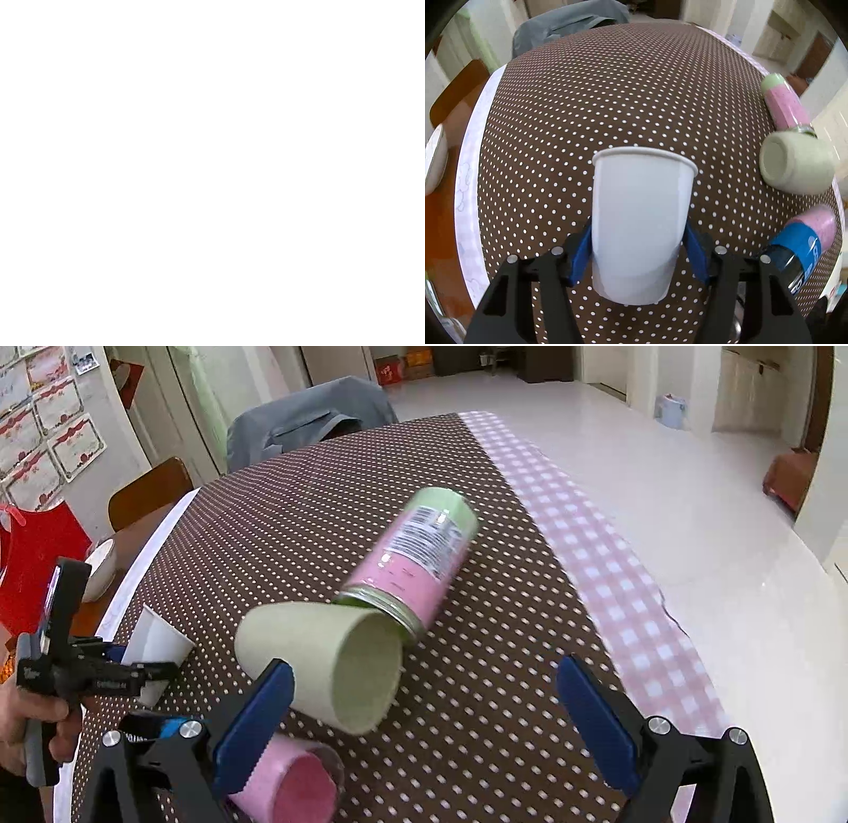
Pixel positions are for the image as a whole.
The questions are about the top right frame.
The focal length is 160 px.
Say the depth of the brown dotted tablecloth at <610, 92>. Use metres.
Estimated at 0.190 m.
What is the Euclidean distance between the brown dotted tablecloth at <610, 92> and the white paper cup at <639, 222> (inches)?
Roughly 7.0 in in a straight line.
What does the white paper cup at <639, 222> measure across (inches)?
Probably around 2.2 in.
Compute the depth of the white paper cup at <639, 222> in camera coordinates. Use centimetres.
That's 8.3 cm.
